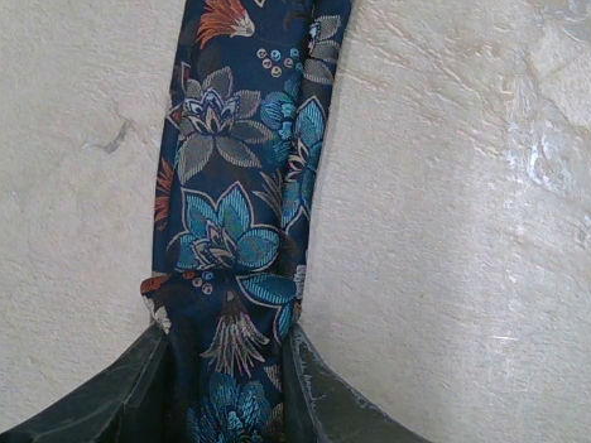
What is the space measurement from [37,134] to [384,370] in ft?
0.419

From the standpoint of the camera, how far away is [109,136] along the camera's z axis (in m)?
0.167

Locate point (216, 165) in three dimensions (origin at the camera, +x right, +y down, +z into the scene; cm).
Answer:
(-2.2, -1.6, 15.3)

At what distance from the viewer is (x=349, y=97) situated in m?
0.169

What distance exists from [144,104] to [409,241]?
0.091m

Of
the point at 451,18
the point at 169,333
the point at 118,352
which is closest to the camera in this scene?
the point at 169,333

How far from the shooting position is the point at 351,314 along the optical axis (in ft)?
0.508

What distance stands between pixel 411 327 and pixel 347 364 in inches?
0.80

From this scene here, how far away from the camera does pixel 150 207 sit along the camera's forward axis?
162 millimetres

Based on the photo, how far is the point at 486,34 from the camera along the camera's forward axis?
17.3 centimetres

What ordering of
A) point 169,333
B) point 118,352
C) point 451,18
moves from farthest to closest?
1. point 451,18
2. point 118,352
3. point 169,333

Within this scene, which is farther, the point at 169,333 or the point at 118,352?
the point at 118,352

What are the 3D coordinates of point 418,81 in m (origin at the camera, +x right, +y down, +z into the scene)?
(0.037, -0.042, 0.170)

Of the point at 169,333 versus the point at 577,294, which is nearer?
the point at 169,333

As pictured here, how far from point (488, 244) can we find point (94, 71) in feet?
0.433

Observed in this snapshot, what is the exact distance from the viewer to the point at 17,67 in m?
0.173

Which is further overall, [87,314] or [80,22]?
[80,22]

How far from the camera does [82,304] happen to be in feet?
0.512

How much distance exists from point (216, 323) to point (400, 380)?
54mm

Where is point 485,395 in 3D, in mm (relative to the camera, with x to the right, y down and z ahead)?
(51, 47, 150)

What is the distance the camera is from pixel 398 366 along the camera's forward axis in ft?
0.497

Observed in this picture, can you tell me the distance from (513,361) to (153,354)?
0.322 ft

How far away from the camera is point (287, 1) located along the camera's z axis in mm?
165
